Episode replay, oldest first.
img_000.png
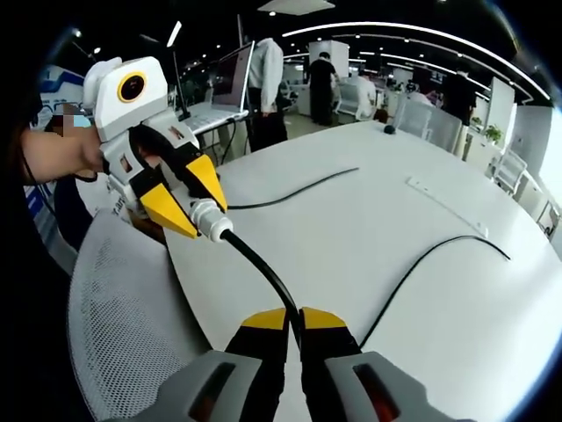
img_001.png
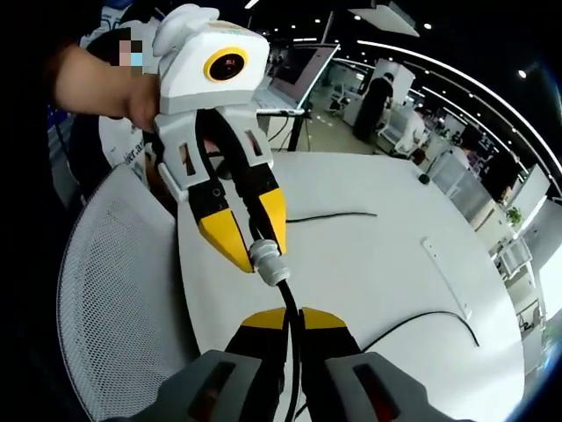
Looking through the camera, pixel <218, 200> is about one hundred eleven millimetres away.
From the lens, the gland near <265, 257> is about one hundred eighteen millimetres away.
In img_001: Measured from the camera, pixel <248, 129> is one hundred thirty-three millimetres away.
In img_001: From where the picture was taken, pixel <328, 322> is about eighty-four millimetres away.
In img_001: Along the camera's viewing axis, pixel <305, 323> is eighty-four millimetres out.
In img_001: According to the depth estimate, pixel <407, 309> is two hundred eighty-seven millimetres from the camera.
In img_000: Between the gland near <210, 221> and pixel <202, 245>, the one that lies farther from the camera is pixel <202, 245>.
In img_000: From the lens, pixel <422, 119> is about seven hundred ninety-three millimetres away.
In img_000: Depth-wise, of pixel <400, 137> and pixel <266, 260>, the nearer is pixel <266, 260>.
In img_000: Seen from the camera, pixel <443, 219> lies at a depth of three hundred thirty-one millimetres.
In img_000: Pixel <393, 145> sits six hundred forty-six millimetres from the camera.
